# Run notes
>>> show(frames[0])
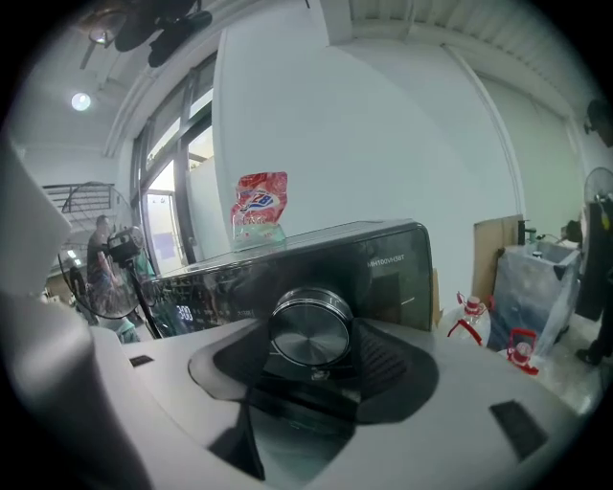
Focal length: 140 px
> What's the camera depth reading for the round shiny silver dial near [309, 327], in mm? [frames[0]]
93 millimeters
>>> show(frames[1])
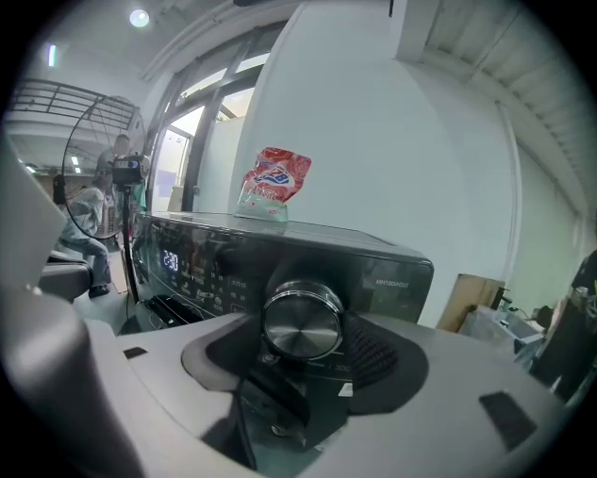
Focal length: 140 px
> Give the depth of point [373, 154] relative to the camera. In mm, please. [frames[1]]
740 millimeters
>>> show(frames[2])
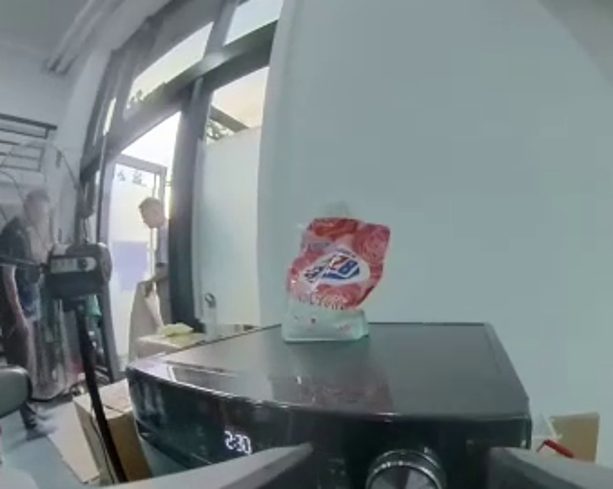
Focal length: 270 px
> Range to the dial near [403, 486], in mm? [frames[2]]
150 millimeters
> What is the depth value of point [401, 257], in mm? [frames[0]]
95 millimeters
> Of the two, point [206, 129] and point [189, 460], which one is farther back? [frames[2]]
point [206, 129]
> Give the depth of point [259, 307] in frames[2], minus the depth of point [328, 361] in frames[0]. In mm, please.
1161 millimeters
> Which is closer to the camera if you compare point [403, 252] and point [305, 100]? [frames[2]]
point [403, 252]
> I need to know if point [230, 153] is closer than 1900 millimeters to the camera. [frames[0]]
yes
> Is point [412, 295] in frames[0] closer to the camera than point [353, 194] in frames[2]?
yes
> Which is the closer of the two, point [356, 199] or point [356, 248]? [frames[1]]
point [356, 248]
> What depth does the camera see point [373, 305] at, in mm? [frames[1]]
109 millimeters
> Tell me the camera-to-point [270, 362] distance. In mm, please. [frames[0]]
113 millimeters
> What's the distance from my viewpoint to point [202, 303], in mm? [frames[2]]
2006 millimeters
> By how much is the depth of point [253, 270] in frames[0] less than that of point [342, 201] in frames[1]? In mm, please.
718 millimeters
